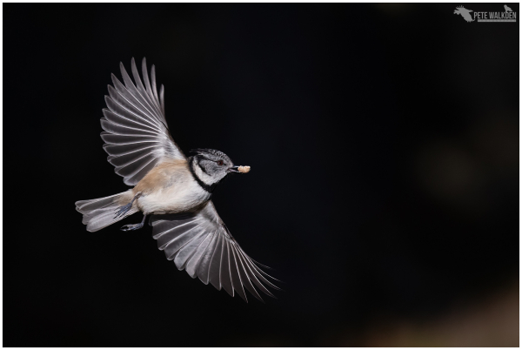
The maximum extent of the bird @ <170, 188> is roughly 17 centimetres.
The camera sees the bird @ <170, 188> at a depth of 47 centimetres.
